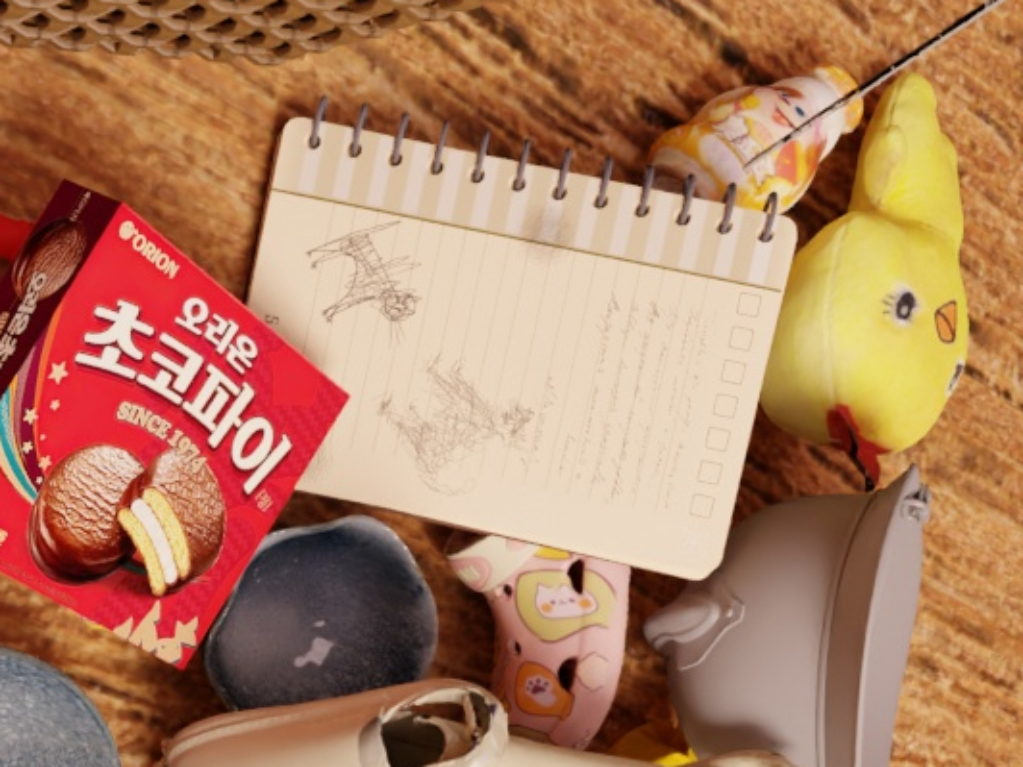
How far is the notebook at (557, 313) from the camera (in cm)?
75.5
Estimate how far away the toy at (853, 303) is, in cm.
86.6
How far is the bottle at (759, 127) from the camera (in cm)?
83.4
